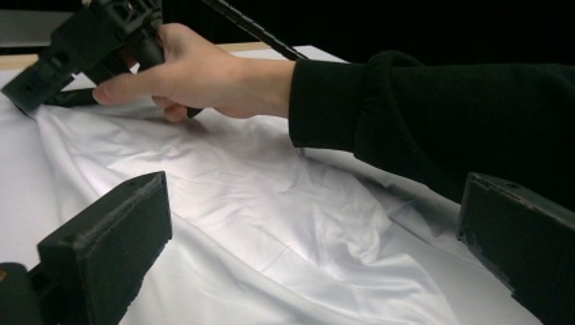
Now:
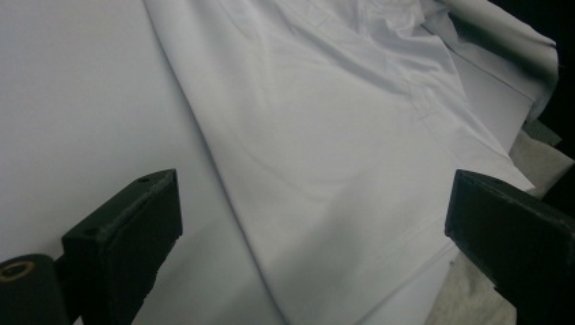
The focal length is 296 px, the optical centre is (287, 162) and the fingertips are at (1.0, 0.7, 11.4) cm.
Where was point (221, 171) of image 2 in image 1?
out of view
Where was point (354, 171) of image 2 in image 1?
out of view
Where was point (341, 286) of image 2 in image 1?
out of view
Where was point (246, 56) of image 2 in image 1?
out of view
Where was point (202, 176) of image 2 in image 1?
out of view
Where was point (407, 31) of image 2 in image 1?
[372, 254]
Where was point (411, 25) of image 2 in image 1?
[375, 244]
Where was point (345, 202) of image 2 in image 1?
out of view
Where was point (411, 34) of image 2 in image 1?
[377, 257]
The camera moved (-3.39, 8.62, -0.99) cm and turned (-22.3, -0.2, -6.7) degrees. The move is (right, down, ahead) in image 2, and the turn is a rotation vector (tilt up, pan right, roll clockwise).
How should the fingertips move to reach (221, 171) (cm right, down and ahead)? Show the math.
In image 1: out of view, so can't triangulate
Depth ≈ 13.1 cm
Right of the camera = (x − centre x) × depth ÷ focal length = (221 − 287) × 13.1 ÷ 296 = -2.9 cm
Down from the camera = (y − centre y) × depth ÷ focal length = (171 − 162) × 13.1 ÷ 296 = 0.4 cm
Offset = (right, down, depth) − fingertips = (-2.9, 0.4, 13.1) − (1.0, 0.7, 11.4) = (-3.9, -0.3, 1.7) cm
Would closing now pinch that exact spot? no
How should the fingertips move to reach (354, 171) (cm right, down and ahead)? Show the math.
In image 1: out of view, so can't triangulate
Depth ≈ 15.7 cm
Right of the camera = (x − centre x) × depth ÷ focal length = (354 − 287) × 15.7 ÷ 296 = 3.6 cm
Down from the camera = (y − centre y) × depth ÷ focal length = (171 − 162) × 15.7 ÷ 296 = 0.5 cm
Offset = (right, down, depth) − fingertips = (3.6, 0.5, 15.7) − (1.0, 0.7, 11.4) = (2.6, -0.2, 4.3) cm
Would closing now pinch that exact spot? no
